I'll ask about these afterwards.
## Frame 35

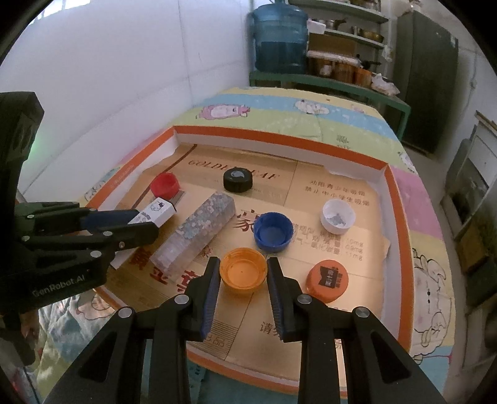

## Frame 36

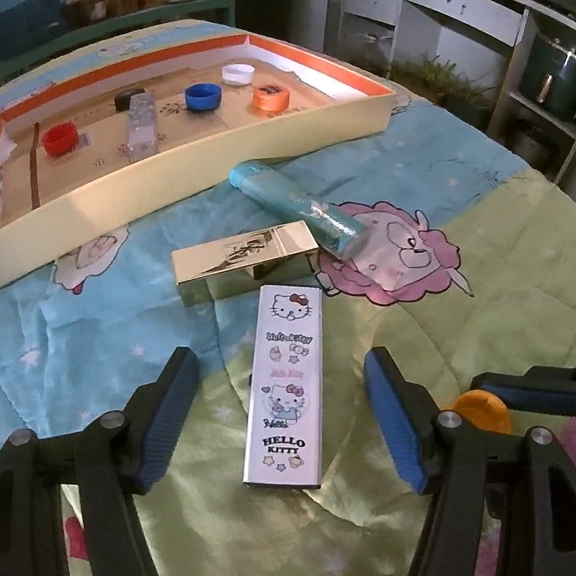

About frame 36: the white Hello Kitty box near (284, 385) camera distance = 10.8 cm
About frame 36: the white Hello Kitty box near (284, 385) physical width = 2.5 cm
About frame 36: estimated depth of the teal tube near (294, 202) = 16.4 cm
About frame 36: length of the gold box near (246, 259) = 5.9 cm
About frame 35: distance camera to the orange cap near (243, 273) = 12.0 cm
